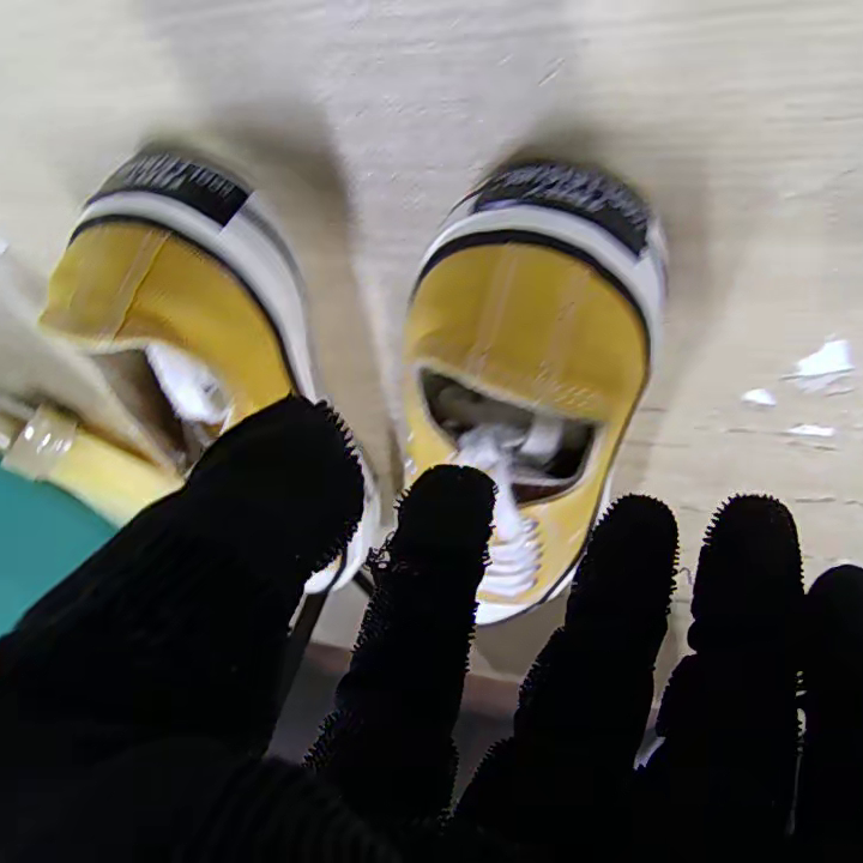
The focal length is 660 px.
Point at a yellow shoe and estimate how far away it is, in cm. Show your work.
Pixel: (541, 289)
Opposite edges: (405, 371), (632, 415)
Apparent size = sqrt((632 - 405)**2 + (415 - 371)**2) = 231 px
Real size ~ 5.3 cm
Distance = focal length * real size / apparent size = 660 * 5.3 / 231 = 15.1 cm
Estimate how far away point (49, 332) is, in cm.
16.7
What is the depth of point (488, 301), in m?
0.142
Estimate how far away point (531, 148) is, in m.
0.162
